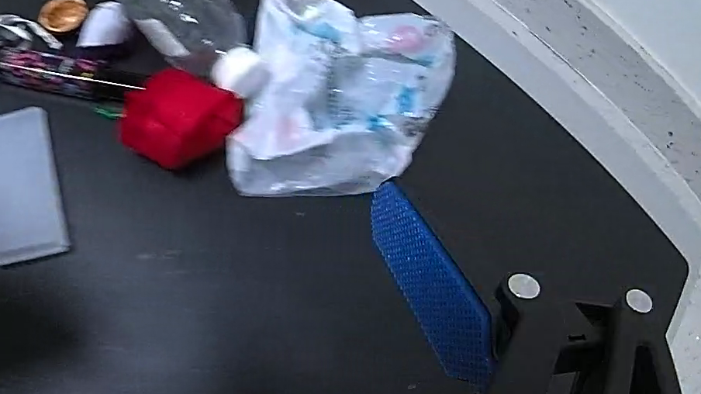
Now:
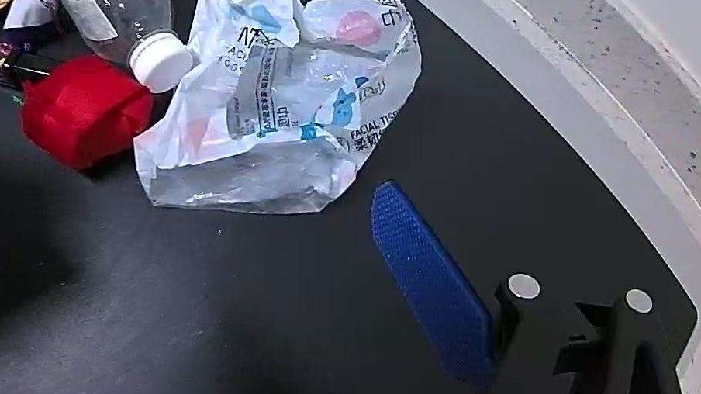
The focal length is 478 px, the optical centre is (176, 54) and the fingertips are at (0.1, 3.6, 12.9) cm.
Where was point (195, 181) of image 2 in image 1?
[280, 170]
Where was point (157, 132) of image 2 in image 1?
[252, 130]
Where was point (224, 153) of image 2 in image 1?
[311, 143]
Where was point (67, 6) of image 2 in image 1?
[141, 26]
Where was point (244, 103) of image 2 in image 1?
[315, 104]
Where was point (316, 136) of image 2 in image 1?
[381, 126]
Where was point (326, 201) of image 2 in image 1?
[385, 181]
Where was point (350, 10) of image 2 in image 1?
[399, 24]
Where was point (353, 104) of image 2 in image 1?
[414, 96]
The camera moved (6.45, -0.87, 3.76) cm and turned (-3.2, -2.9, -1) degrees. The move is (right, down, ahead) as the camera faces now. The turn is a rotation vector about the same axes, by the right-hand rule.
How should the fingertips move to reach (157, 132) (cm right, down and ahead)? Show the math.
Same point in image 1: (252, 130)
Lens distortion: small
Without the rotation = (252, 130) rotated by (3.2, 2.9, 1) degrees = (275, 105)
Shift in x = 275 - 157 = 118 px
Pixels from centre = 275 - 176 = 99 px
Depth = (focal length * move right - pixels from centre * move ahead) / shift = (478 * 6.45 - 99 * 3.76) / 118 = (3083.1 - 372.24) / 118 = 2710.86 / 118 = 23.0 cm
Right of the camera = (x - centre x) * depth / focal length = (157 - 176) * 23.0 / 478 = -0.9 cm
Down from the camera = (y - centre y) * depth / focal length = (132 - 54) * 23.0 / 478 = 3.8 cm
Offset = (right, down, depth) - fingertips = (-0.9, 3.8, 23.0) - (0.1, 3.6, 12.9) = (-1.0, 0.2, 10.1) cm
Between the fingers? no
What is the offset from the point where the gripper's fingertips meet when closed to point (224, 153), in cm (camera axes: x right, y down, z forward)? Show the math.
Same point in image 1: (311, 143)
Lens distortion: small
Without the rotation = (311, 143) rotated by (3.2, 2.9, 1) degrees = (335, 119)
Shift in x = 335 - 224 = 111 px
Pixels from centre = 335 - 176 = 159 px
Depth = (focal length * move right - pixels from centre * move ahead) / shift = (478 * 6.45 - 159 * 3.76) / 111 = (3083.1 - 597.84) / 111 = 2485.26 / 111 = 22.4 cm
Right of the camera = (x - centre x) * depth / focal length = (224 - 176) * 22.4 / 478 = 2.2 cm
Down from the camera = (y - centre y) * depth / focal length = (153 - 54) * 22.4 / 478 = 4.6 cm
Offset = (right, down, depth) - fingertips = (2.2, 4.6, 22.4) - (0.1, 3.6, 12.9) = (2.1, 1.0, 9.5) cm
Between the fingers? no
